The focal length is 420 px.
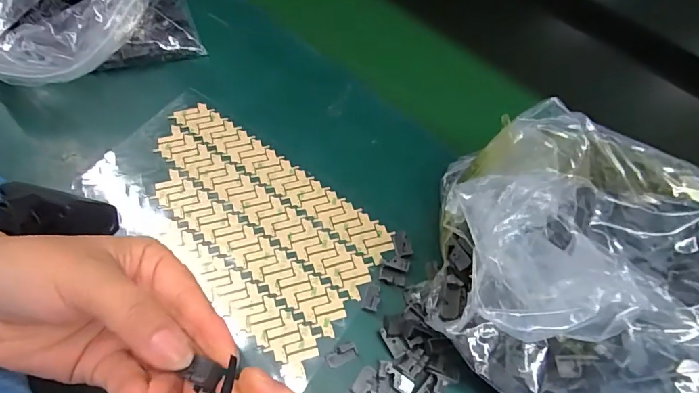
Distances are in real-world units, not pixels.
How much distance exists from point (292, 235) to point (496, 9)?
0.933m

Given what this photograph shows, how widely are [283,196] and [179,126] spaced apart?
119mm

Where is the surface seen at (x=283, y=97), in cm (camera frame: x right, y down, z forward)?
(-6.7, -9.8, 40.7)

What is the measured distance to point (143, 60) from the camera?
39.5cm

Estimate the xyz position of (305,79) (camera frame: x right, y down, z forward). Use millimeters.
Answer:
(-46, -119, 420)

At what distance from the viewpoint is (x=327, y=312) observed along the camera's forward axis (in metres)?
0.308

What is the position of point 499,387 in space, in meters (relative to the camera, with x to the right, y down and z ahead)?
(0.080, 0.104, 0.234)

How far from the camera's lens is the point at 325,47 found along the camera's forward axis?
0.451 m

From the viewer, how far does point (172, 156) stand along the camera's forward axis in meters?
0.355

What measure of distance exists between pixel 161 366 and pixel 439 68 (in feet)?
1.326

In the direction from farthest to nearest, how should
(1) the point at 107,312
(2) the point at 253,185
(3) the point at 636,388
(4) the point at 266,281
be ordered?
(2) the point at 253,185 > (4) the point at 266,281 > (3) the point at 636,388 > (1) the point at 107,312

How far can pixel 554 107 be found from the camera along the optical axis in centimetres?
30.1

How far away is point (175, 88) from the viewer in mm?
392

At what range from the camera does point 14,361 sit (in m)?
0.169

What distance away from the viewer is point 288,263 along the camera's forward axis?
1.054 ft

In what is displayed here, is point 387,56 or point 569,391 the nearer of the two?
point 569,391

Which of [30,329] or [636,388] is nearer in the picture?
[30,329]

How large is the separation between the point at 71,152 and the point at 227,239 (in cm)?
16.3

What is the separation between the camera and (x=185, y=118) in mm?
373

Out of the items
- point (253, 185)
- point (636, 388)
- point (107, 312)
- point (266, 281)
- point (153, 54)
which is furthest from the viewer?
point (153, 54)

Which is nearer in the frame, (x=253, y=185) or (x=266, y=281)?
(x=266, y=281)

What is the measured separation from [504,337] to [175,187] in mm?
267

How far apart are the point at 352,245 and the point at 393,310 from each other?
5.8 cm
